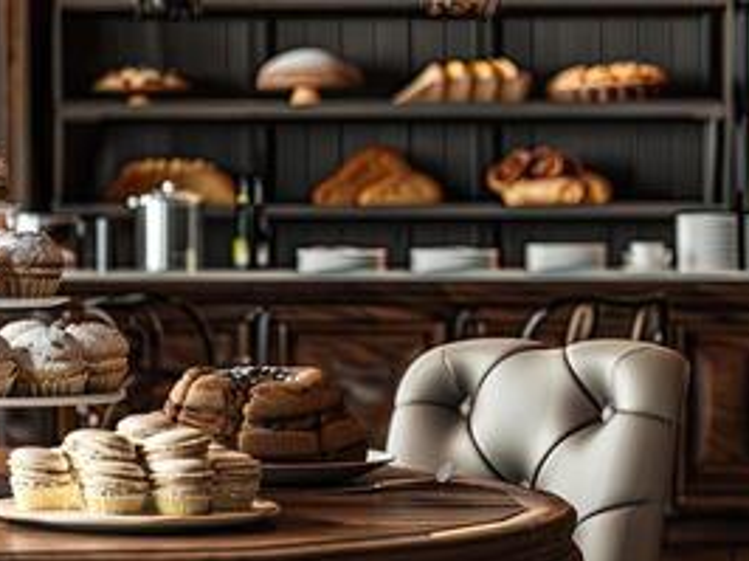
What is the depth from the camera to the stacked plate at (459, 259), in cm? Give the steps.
Edge pixels: (409, 261), (498, 257)
Actual size across the line of sight ~ 24.6 cm
Apparent size = sqrt((498 - 409)**2 + (261 - 257)**2) = 89 px
Focal length ~ 2920 px
Distance = focal length * actual size / apparent size = 2920 * 24.6 / 89 = 807.1 cm
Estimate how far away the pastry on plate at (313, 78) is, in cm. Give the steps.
Edge pixels: (258, 89), (349, 63)
Actual size across the line of sight ~ 31.2 cm
Apparent size = sqrt((349 - 258)**2 + (89 - 63)**2) = 95 px
Distance = focal length * actual size / apparent size = 2920 * 31.2 / 95 = 959.0 cm
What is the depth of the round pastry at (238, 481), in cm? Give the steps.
Edge pixels: (214, 442), (214, 511)
Actual size across the line of sight ~ 6.8 cm
Apparent size = 511 - 442 = 69 px
Distance = focal length * actual size / apparent size = 2920 * 6.8 / 69 = 287.8 cm
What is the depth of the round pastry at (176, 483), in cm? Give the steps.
Edge pixels: (150, 476), (210, 476)
Actual size across the line of sight ~ 5.9 cm
Apparent size = 210 - 150 = 60 px
Distance = focal length * actual size / apparent size = 2920 * 5.9 / 60 = 287.1 cm
